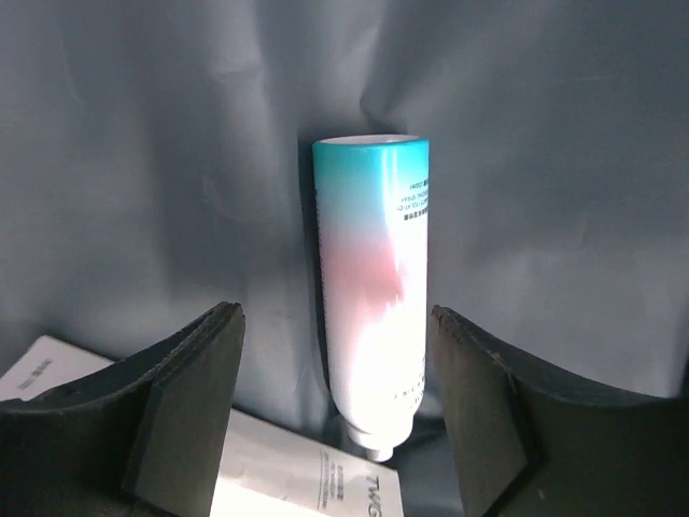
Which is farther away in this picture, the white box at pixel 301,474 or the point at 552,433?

The white box at pixel 301,474.

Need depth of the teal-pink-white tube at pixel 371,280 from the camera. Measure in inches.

Approximately 6.3 in.

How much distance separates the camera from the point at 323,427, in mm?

Approximately 202 mm.

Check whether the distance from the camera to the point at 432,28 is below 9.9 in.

Yes.

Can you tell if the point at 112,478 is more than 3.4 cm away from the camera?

Yes.

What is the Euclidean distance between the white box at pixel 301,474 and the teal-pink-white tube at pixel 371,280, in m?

Approximately 0.086 m.

